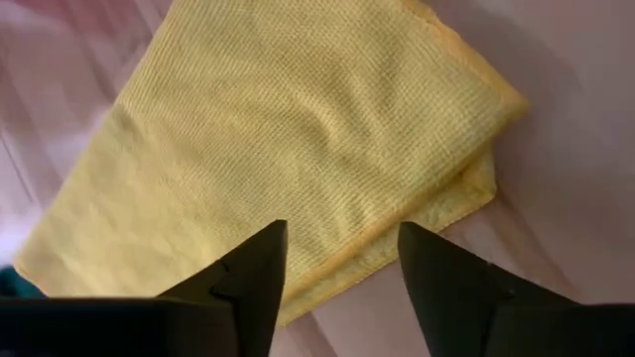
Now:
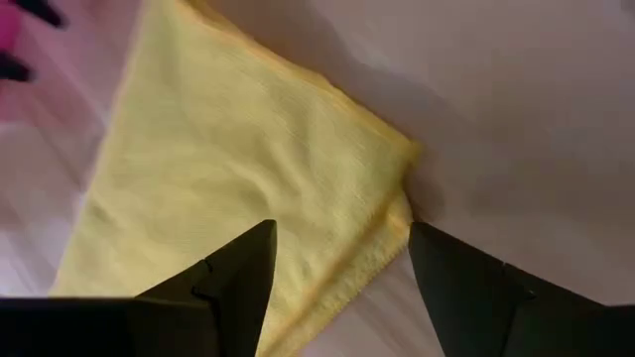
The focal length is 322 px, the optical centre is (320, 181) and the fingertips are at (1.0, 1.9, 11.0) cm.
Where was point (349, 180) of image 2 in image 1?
[436, 127]
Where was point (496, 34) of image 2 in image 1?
out of view
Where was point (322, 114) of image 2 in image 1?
[420, 50]
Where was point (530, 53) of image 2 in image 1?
out of view
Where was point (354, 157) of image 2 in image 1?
[449, 102]
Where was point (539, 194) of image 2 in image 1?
out of view
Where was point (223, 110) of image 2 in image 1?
[301, 29]
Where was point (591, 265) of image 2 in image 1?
out of view
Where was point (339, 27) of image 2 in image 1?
out of view
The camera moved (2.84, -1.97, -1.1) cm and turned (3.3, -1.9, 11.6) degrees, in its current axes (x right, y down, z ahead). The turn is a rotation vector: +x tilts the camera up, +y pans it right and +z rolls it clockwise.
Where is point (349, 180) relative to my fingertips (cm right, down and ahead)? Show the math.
Same point in image 1: (436, 127)
Lens distortion: small
Corrected for the turn = (436, 127) rotated by (-3.3, 1.9, -11.6) degrees = (435, 122)
Shift in x = 435 - 349 = 86 px
Pixels from centre = 435 - 320 = 115 px
Depth = (focal length × move right - pixels from centre × move ahead) / shift = (322 × 2.84 - 115 × (-1.1)) / 86 = (914.48 - (-126.5)) / 86 = 1040.98 / 86 = 12.1 cm
Right of the camera = (x - centre x) × depth / focal length = (349 - 320) × 12.1 / 322 = 1.1 cm
Down from the camera = (y - centre y) × depth / focal length = (180 - 181) × 12.1 / 322 = 0.0 cm
Offset = (right, down, depth) - fingertips = (1.1, 0.0, 12.1) - (1.0, 1.9, 11.0) = (0.1, -1.9, 1.1) cm
Would the fingertips close on that exact spot? no
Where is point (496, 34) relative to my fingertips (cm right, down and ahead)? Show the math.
Same point in image 1: out of view, so can't triangulate
Depth by eye ≈ 9.8 cm
Right of the camera ≈ 5.5 cm
Down from the camera ≈ -4.6 cm
Offset = (right, down, depth) - fingertips = (5.5, -4.6, 9.8) - (1.0, 1.9, 11.0) = (4.5, -6.5, -1.2) cm
Would the fingertips close on that exact spot? no
